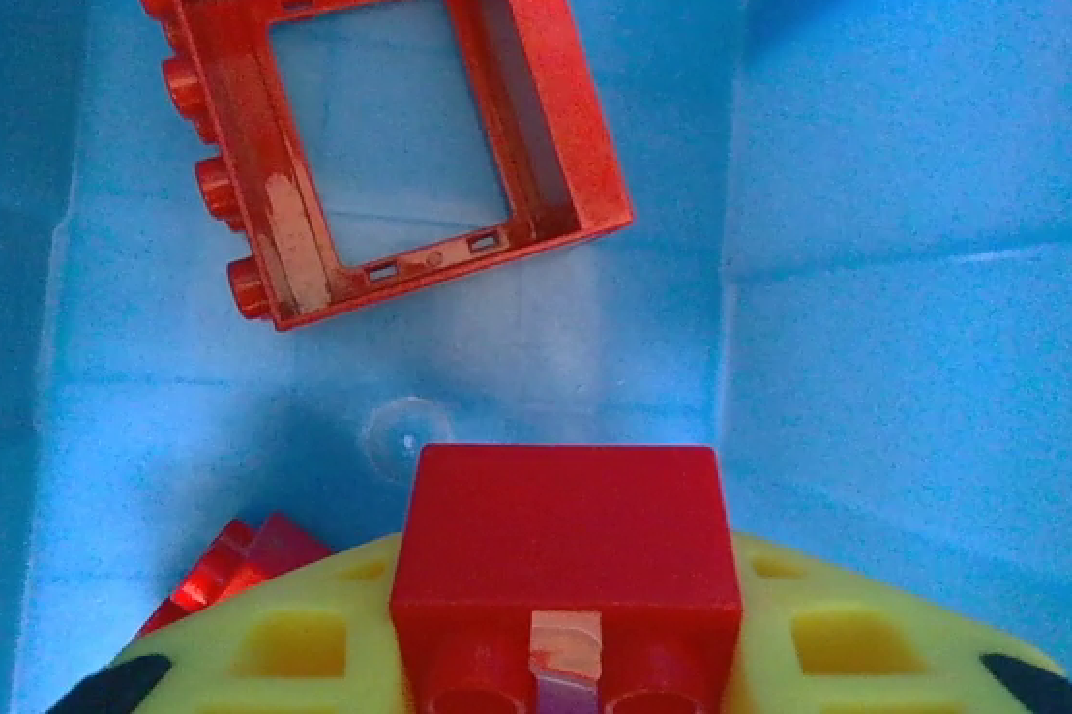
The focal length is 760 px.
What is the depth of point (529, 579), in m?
0.066
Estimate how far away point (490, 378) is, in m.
0.148
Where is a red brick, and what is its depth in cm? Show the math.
Pixel: (565, 538)
Endpoints: (391, 596), (740, 596)
Size in pixels = 740 - 391 = 349 px
Actual size ≈ 3.0 cm
Depth = focal length · actual size / size in pixels = 760 · 3.0 / 349 = 6.5 cm
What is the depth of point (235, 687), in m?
0.058
